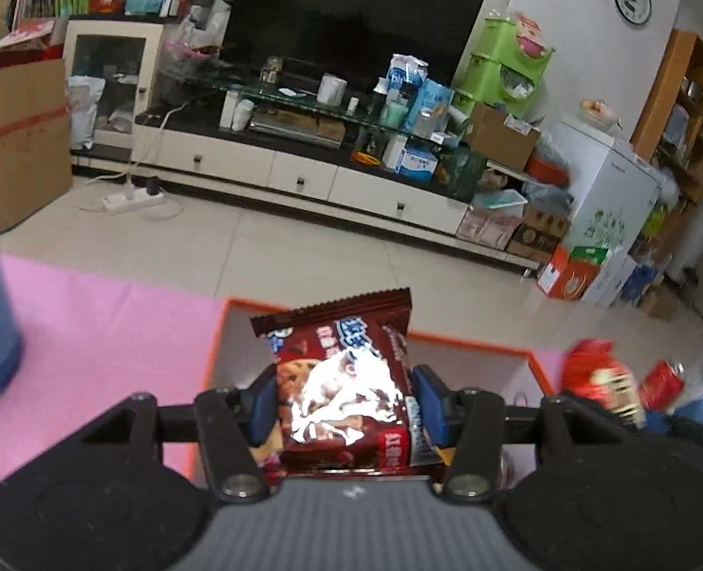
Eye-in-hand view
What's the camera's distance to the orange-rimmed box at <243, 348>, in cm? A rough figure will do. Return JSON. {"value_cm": 30}
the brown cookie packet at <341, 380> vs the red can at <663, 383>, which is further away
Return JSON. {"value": "red can"}
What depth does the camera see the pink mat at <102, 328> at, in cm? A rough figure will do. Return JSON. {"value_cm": 33}
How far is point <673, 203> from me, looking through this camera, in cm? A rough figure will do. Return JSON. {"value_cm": 199}
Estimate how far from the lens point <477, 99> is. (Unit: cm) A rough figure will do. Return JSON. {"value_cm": 160}
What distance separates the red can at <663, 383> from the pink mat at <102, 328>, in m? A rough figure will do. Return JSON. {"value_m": 0.71}
